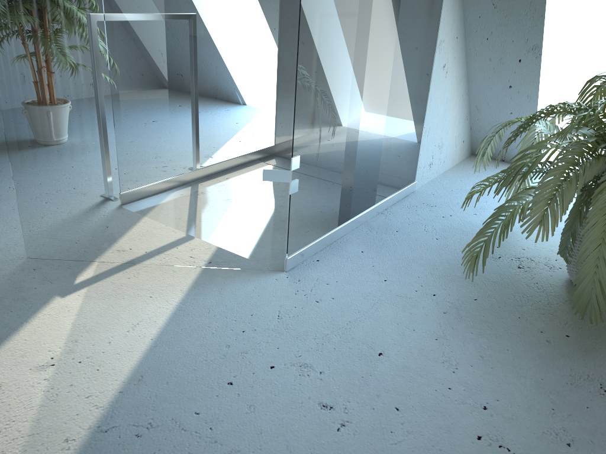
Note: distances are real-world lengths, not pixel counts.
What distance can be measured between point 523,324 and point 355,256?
0.71 m

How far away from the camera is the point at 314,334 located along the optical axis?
1.71 meters

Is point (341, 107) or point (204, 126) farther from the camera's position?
point (341, 107)

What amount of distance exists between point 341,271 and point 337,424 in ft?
2.67

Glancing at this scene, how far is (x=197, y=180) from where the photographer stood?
191 centimetres

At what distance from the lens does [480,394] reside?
4.90 feet

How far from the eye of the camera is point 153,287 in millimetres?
1903

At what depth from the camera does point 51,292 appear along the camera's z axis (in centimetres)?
184

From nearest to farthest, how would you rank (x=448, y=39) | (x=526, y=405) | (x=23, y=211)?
(x=526, y=405)
(x=23, y=211)
(x=448, y=39)

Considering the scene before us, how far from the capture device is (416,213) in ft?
8.86

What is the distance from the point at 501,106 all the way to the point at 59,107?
255 centimetres

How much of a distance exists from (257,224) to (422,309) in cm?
68

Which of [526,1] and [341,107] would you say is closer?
[341,107]

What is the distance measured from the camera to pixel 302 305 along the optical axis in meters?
1.86

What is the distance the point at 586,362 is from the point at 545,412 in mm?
320

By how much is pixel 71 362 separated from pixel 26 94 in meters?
0.92

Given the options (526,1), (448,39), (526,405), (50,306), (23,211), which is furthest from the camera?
(448,39)

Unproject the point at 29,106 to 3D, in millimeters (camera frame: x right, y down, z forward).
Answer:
(-933, -413, 1792)

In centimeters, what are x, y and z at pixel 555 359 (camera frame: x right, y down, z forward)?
(80, 42, 166)

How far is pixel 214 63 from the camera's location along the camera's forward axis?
5.69 ft

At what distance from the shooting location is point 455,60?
116 inches

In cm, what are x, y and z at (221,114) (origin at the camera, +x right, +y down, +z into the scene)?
(-28, -39, 181)

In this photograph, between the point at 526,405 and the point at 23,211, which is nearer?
the point at 526,405
